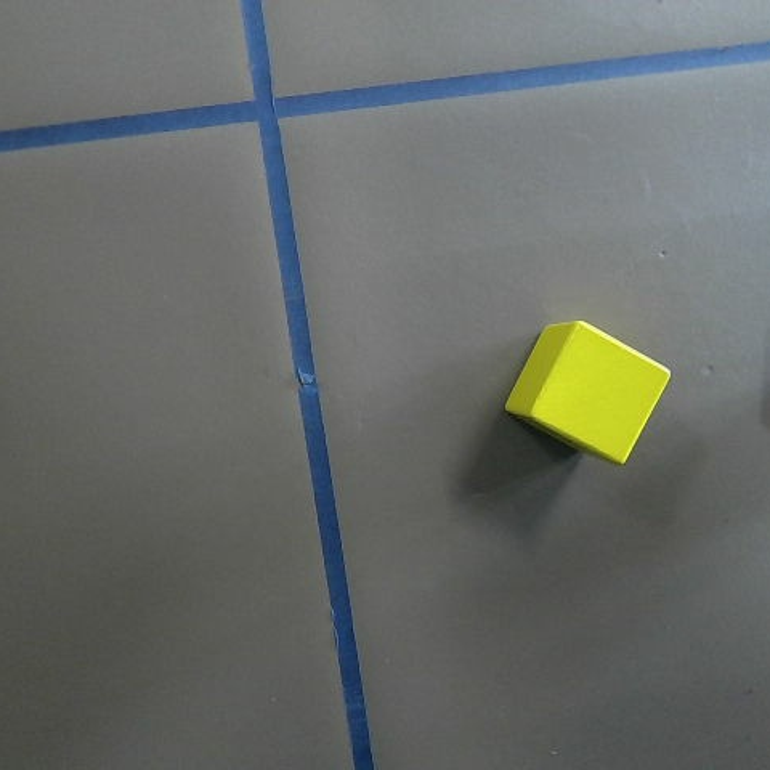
Query: Using clock directions with 12 straight ahead, is the yellow block at pixel (586, 389) nearer 9 o'clock or 3 o'clock for someone behind the camera facing the same way?
Result: 3 o'clock
Query: If the yellow block at pixel (586, 389) were pushed to the right in the image, would it end up nearer the photo's centre?
Result: no
